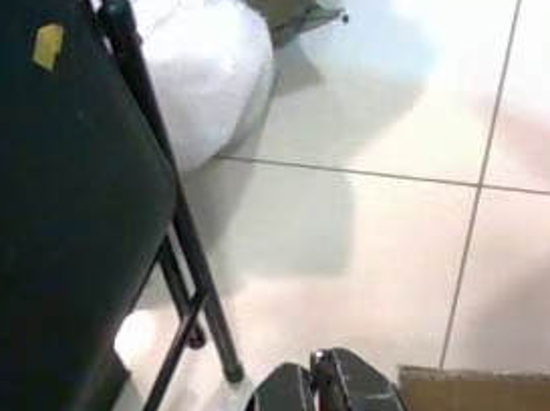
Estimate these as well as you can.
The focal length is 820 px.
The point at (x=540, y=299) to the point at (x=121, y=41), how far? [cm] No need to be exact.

around 59 cm

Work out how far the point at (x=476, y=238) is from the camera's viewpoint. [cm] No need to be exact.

around 101 cm

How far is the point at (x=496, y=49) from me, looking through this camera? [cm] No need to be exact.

around 121 cm

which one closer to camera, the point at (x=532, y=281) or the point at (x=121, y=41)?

the point at (x=121, y=41)

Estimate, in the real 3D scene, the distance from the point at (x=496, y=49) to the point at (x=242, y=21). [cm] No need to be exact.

around 40 cm

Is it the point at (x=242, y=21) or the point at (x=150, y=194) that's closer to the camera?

the point at (x=150, y=194)

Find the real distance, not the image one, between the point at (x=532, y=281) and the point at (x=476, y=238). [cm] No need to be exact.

around 9 cm

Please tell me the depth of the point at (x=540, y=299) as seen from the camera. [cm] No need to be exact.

around 95 cm

